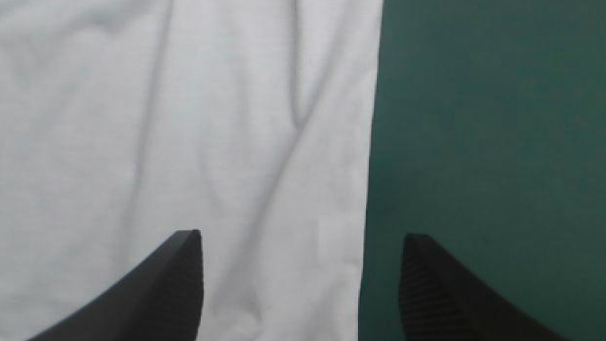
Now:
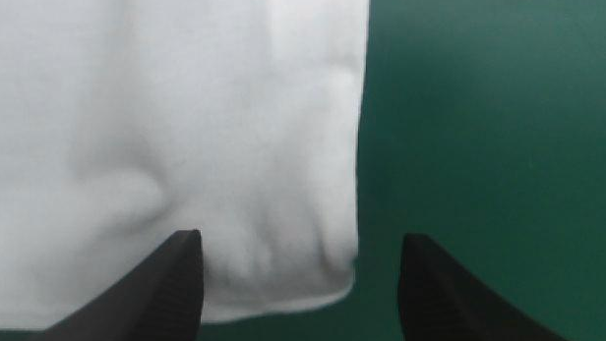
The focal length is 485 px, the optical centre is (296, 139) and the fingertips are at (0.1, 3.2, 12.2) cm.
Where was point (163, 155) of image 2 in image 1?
[262, 301]
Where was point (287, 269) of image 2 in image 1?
out of view
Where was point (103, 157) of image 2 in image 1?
[230, 301]
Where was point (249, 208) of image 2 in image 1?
[302, 336]
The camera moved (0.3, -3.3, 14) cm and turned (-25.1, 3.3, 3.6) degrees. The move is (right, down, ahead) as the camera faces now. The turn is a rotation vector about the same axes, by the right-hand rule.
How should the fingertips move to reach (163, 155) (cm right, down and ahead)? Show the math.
Match in image 1: (262, 301)
Lens distortion: small
Without the rotation = (262, 301) rotated by (25.1, -3.3, -3.6) degrees = (239, 86)
Disparity in x = 239 - 163 = 76 px
Pixels from centre = 239 - 296 = -57 px
Depth = (focal length × move right - pixels from centre × move ahead) / disparity = (485 × 0.3 - (-57) × 14) / 76 = (145.5 - (-798)) / 76 = 943.5 / 76 = 12.4 cm
Right of the camera = (x - centre x) × depth / focal length = (163 - 296) × 12.4 / 485 = -3.4 cm
Down from the camera = (y - centre y) × depth / focal length = (155 - 139) × 12.4 / 485 = 0.4 cm
From the fingertips = (right, down, depth) - fingertips = (-3.4, 0.4, 12.4) - (0.1, 3.2, 12.2) = (-3.5, -2.8, 0.2) cm
Is that point where the fingertips would close? no
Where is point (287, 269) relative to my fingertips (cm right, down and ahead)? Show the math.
Match in image 1: out of view, so can't triangulate
Depth by eye ≈ 13.6 cm
Right of the camera = (x - centre x) × depth / focal length = (287 - 296) × 13.6 / 485 = -0.3 cm
Down from the camera = (y - centre y) × depth / focal length = (269 - 139) × 13.6 / 485 = 3.6 cm
From the fingertips = (right, down, depth) - fingertips = (-0.3, 3.6, 13.6) - (0.1, 3.2, 12.2) = (-0.4, 0.4, 1.4) cm
Is that point where the fingertips would close? maybe
